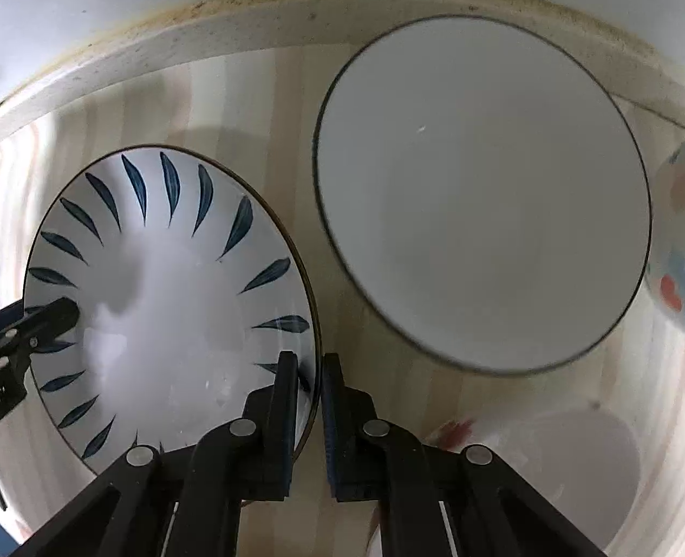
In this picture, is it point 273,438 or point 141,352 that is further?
point 141,352

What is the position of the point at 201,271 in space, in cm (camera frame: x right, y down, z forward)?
(-5.8, -0.3, 13.1)

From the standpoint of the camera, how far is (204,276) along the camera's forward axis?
0.428ft

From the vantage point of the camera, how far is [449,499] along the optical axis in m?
0.064

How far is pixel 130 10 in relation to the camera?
0.090 metres

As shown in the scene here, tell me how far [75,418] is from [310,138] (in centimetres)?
18.3

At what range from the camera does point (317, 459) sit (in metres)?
0.139

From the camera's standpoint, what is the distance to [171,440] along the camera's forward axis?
0.133m

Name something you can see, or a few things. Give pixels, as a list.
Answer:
- small white dish (574, 461)
- large plain white bowl (476, 190)

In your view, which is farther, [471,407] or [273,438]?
[471,407]

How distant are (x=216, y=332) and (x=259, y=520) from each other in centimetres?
10.8

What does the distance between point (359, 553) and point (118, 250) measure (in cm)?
20.0

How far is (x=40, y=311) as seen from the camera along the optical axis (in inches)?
4.34

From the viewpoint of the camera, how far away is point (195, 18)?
10.5 centimetres

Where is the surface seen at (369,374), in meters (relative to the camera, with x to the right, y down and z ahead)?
(0.012, 0.040, 0.137)

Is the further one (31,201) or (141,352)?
(31,201)

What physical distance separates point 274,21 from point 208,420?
17.6 cm

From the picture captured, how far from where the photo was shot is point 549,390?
0.127m
